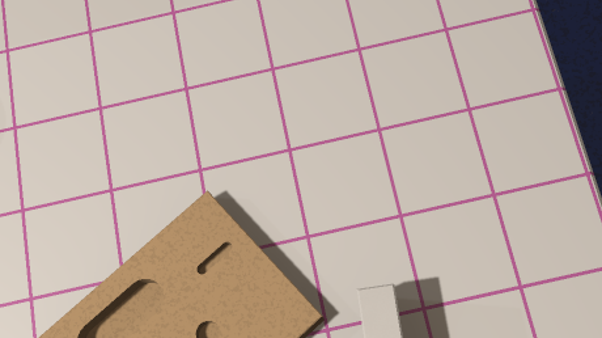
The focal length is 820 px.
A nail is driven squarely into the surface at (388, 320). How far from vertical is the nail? Approx. 0°.
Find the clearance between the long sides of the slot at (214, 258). Approx. 5 millimeters.
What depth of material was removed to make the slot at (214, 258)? Approx. 6 millimeters.
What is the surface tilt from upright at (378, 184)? Approx. 90°.
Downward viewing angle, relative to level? Approx. 70°.
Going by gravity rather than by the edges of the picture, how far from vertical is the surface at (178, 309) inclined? Approx. 90°.
